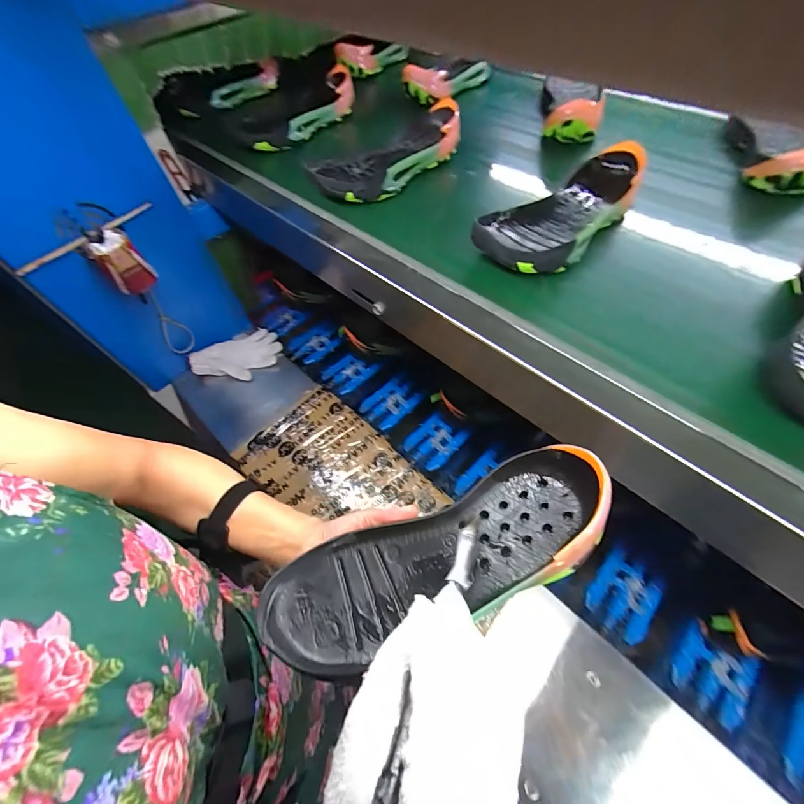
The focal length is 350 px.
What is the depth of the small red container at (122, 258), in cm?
62.0
